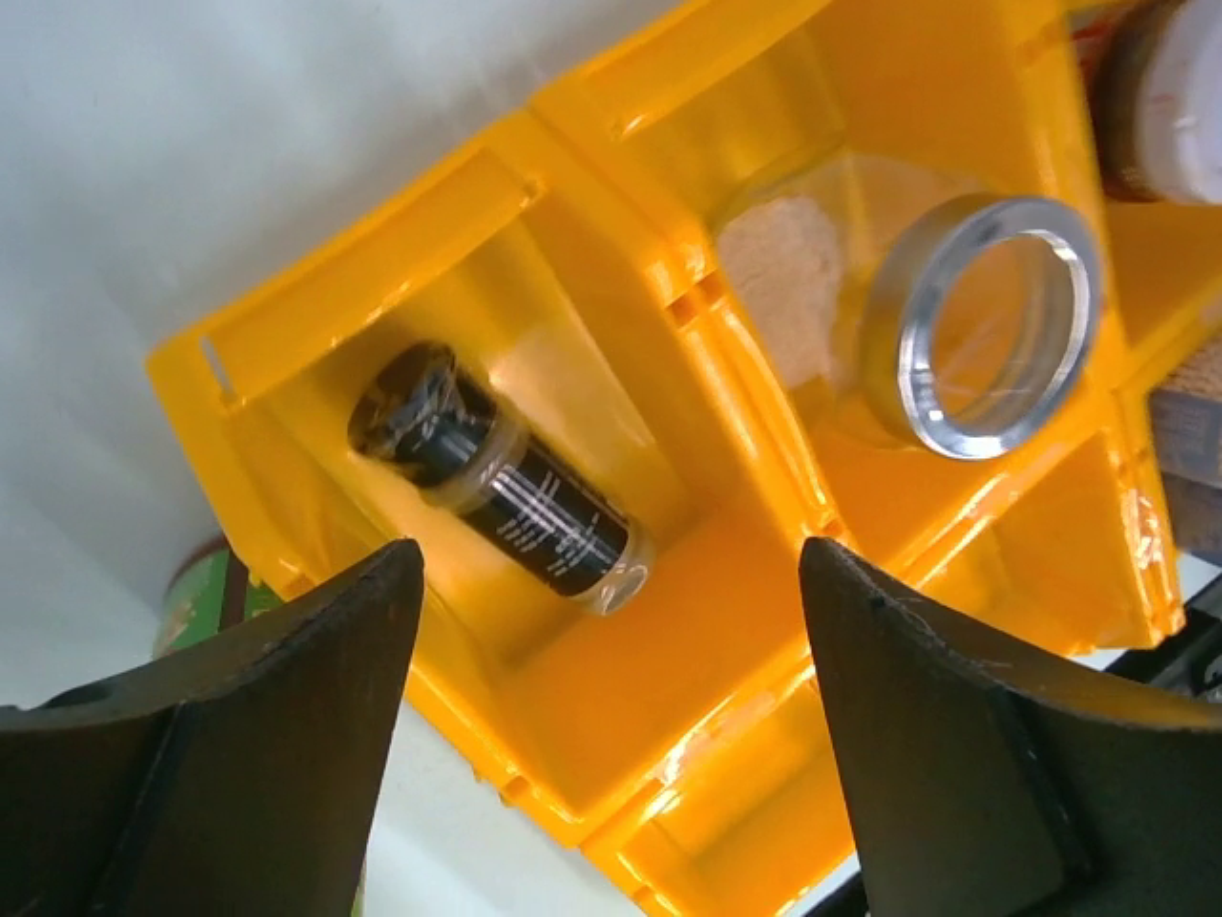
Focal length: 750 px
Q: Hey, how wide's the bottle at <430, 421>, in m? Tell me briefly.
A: For the bottle at <430, 421>, the width is 0.034 meters.
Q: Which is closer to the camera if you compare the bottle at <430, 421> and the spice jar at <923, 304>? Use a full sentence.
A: Of the spice jar at <923, 304> and the bottle at <430, 421>, the one nearer the lens is the spice jar.
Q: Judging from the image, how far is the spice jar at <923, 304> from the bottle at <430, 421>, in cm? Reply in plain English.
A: Straight-line distance, the spice jar at <923, 304> to the bottle at <430, 421>: 13.3 centimeters.
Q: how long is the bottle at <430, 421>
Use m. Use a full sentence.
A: Measured end to end, the bottle at <430, 421> is approximately 0.111 meters.
